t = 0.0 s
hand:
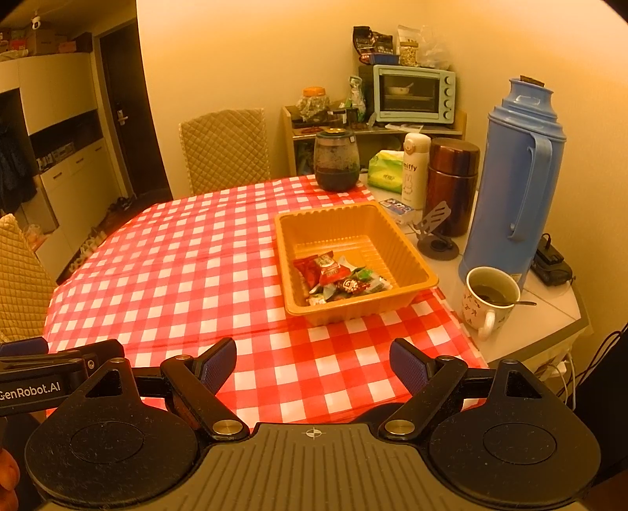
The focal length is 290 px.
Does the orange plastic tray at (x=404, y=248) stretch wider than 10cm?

Yes

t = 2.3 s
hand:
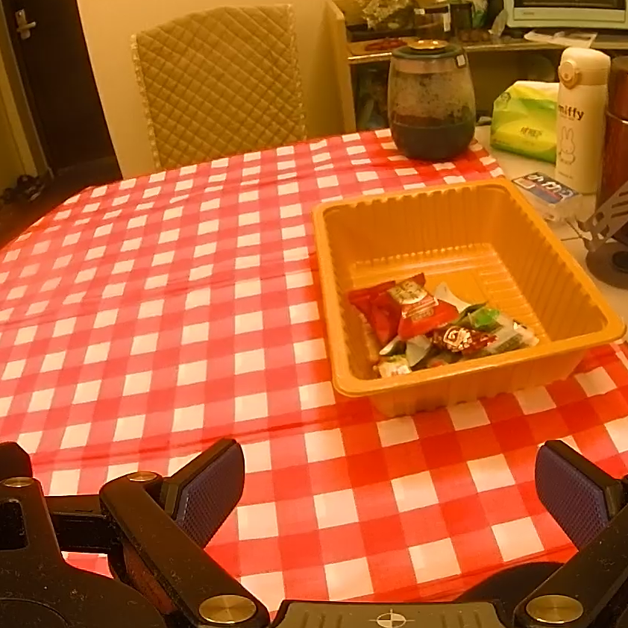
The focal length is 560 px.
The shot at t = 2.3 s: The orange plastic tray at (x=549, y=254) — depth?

That's 48.2cm.

